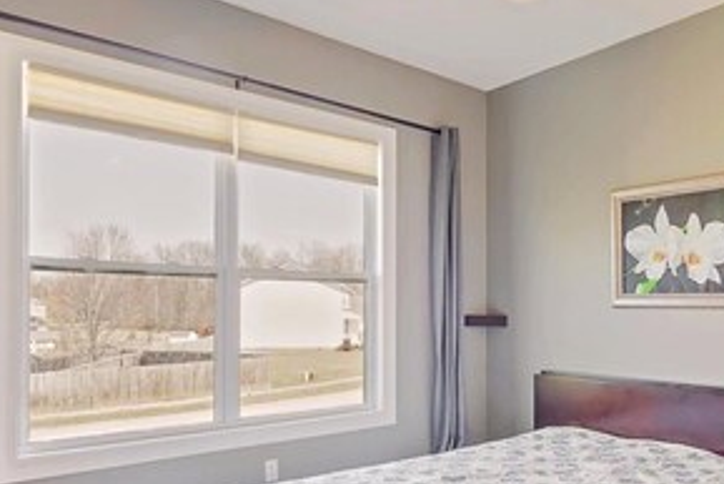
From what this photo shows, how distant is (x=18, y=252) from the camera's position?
10.0 ft

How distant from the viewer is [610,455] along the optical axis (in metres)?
2.86

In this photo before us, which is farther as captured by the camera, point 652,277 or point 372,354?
point 372,354

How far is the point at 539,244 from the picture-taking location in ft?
13.5

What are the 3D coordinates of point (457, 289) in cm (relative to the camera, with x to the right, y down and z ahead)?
(65, 33, 418)

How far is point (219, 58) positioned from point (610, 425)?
113 inches

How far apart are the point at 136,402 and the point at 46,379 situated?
0.40 meters

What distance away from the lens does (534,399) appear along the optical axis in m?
3.95

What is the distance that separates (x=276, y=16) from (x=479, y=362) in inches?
97.8

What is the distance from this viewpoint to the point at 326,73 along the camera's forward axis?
3945 millimetres

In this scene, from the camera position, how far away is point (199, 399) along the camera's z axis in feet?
11.4

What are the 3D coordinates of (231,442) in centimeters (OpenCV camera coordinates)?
(-64, 106, 345)

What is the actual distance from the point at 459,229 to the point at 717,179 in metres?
1.69

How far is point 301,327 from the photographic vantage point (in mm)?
3863

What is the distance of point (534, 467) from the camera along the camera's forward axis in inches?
107

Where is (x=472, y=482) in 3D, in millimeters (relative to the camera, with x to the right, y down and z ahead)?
(459, 989, 2524)

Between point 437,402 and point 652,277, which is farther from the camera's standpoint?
point 437,402

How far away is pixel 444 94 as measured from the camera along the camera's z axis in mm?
4456

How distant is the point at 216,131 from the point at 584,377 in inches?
95.7

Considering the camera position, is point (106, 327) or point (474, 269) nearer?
point (106, 327)

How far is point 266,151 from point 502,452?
6.73 ft
